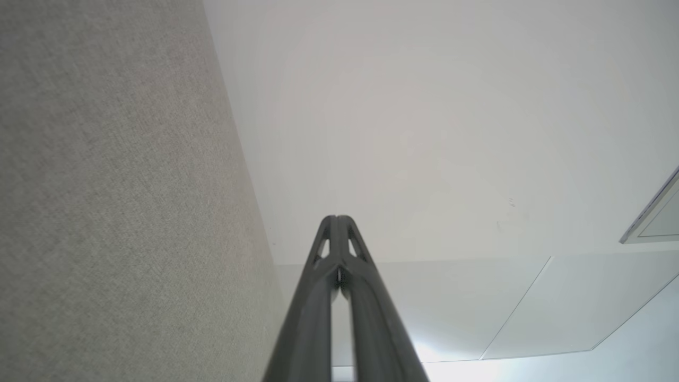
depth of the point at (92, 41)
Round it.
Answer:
Approximately 6 inches.
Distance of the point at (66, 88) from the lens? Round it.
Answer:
The camera is 5 inches from the point at (66, 88).
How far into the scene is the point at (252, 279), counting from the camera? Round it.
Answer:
The camera is 15 inches from the point at (252, 279).
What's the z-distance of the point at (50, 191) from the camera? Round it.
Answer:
Depth: 5 inches.
